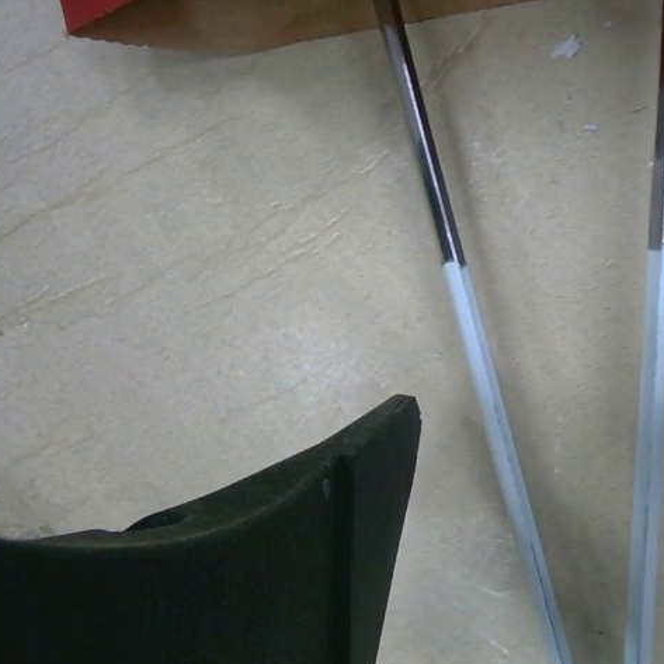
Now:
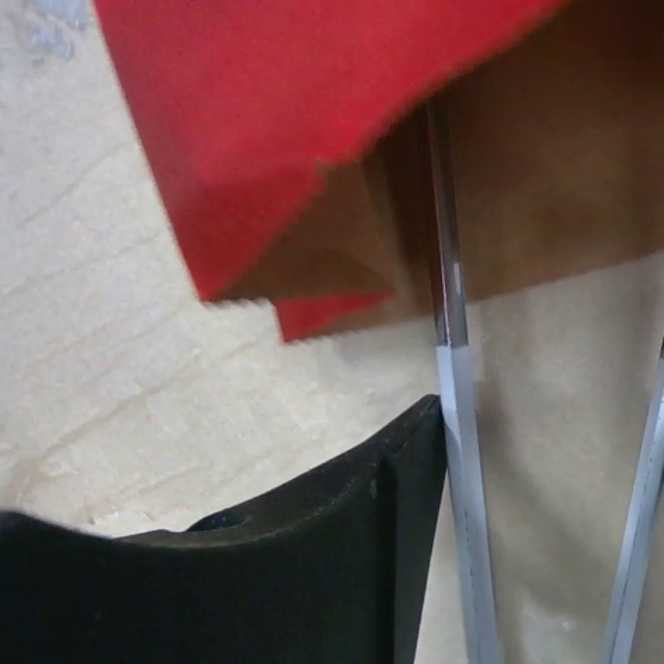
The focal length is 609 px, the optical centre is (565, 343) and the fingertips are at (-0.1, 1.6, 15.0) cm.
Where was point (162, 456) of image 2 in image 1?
[70, 269]
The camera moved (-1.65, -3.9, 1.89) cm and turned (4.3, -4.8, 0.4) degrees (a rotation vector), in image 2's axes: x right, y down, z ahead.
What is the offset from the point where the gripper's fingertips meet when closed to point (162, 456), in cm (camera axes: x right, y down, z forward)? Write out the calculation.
In image 1: (70, 269)
Lens distortion: small
Corrected for the turn = (70, 269) rotated by (-4.3, 4.8, -0.4) degrees = (152, 321)
Shift in y = 321 - 456 = -135 px
Pixels from centre = 321 - 343 = -22 px
Depth = (focal length * move down - pixels from centre * move ahead) / shift = (609 * (-3.9) - (-22) * 1.89) / (-135) = (-2375.1 - (-41.58)) / (-135) = -2333.52 / (-135) = 17.3 cm
Right of the camera ≈ -11.6 cm
Down from the camera ≈ 3.3 cm
From the fingertips = (right, down, depth) - fingertips = (-11.6, 3.3, 17.3) - (-0.1, 1.6, 15.0) = (-11.5, 1.7, 2.3) cm
Between the fingers? no
